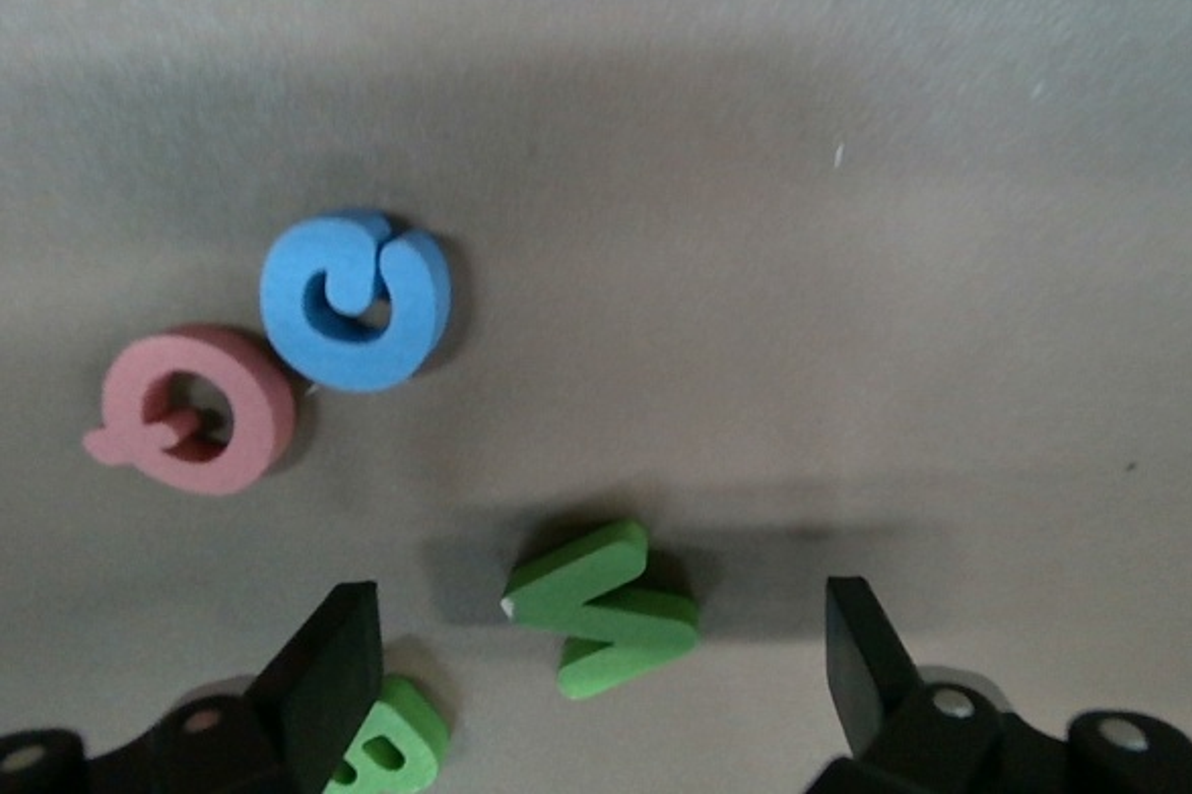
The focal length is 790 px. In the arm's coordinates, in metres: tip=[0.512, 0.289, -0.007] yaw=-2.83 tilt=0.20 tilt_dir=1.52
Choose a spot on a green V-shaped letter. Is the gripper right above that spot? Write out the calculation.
Green V-shaped letter: at (604, 610)
Going straight down, the gripper lands at: (602, 595)
Gap right in the picture: about 0.002 m
Gap up in the picture: about 0.005 m
Picture right, in the arm's axes = (cos(yaw), sin(yaw)) = (cos(-2.83), sin(-2.83)) = (-0.952, -0.307)
Picture up, in the arm's axes = (-sin(yaw), cos(yaw)) = (0.307, -0.952)
Move = gap right * picture right + gap up * picture up = 0.002 * (-0.952, -0.307) + 0.005 * (0.307, -0.952) = (0.000, -0.005) m
Target = tip + move = (0.512, 0.289) + (0.000, -0.005) = (0.512, 0.284) m
Distance to move = sqrt(0.000^2 + (-0.005)^2) = 0.005 m
Lined up (within 0.02 m)? 0.005 < 0.02, so yes
